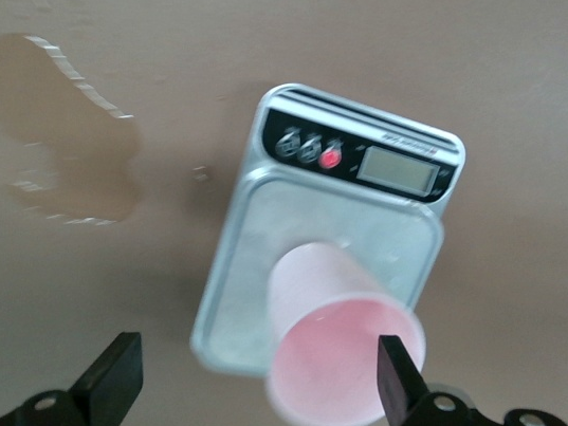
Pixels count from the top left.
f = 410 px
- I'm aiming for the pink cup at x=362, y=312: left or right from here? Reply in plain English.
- To reach the pink cup at x=362, y=312, the hand has to go right.
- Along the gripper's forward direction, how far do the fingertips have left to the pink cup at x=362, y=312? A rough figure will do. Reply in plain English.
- Moving straight along its axis, the tool tip reaches the level of the pink cup at x=362, y=312 after 61 mm.
